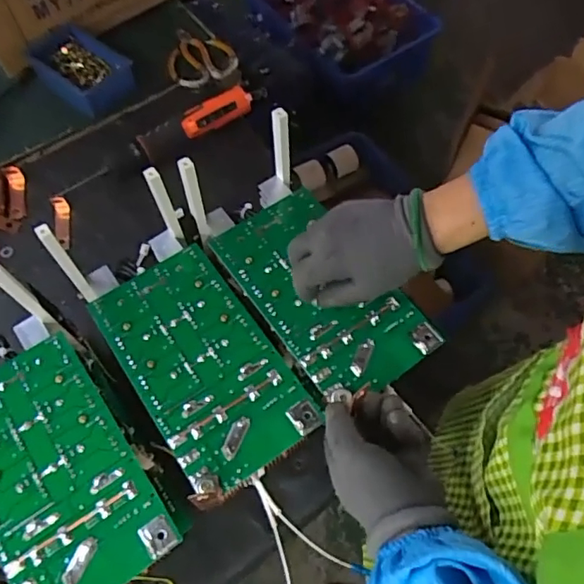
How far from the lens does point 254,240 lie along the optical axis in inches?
21.91

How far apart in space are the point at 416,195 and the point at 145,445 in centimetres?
35.9

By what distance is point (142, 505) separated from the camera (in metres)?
0.438

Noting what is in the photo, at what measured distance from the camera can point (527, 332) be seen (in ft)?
4.915

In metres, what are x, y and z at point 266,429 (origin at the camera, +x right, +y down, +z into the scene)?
(-0.022, 0.120, 0.467)

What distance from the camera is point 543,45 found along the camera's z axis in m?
1.587

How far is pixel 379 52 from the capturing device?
1.697 meters

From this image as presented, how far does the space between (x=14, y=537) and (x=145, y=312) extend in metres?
0.214

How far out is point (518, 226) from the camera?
39.5cm

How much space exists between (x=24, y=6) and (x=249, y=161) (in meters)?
0.389

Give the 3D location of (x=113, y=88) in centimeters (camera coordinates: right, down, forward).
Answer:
(-27.5, -31.3, 82.4)

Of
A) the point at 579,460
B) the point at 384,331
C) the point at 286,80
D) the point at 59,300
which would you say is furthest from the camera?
the point at 286,80

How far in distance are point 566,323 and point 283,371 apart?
1272 mm

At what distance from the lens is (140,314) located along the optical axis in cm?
51.9

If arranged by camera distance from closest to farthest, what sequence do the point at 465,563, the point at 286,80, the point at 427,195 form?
the point at 465,563, the point at 427,195, the point at 286,80

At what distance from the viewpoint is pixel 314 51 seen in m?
1.708

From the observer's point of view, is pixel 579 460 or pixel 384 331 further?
pixel 384 331

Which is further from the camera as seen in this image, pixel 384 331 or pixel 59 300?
pixel 59 300

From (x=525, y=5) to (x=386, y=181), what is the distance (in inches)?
22.38

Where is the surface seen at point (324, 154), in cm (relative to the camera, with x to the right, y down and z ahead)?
(9.2, -39.6, 153.7)

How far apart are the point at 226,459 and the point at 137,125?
0.582 m

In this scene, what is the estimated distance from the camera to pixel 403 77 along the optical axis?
1.737 metres

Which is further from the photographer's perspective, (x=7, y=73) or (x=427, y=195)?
(x=7, y=73)
